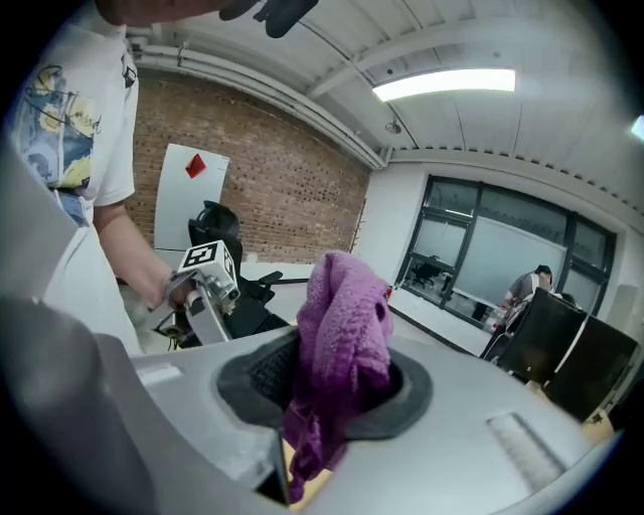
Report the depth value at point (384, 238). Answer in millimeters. It's 2624 mm away.
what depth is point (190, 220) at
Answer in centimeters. About 73.3 cm from the camera.
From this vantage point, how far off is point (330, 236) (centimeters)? It's 271.9 cm away.
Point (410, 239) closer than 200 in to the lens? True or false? true
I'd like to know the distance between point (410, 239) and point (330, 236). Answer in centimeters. The distance is about 140.1 cm.
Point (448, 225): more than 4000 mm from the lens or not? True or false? false
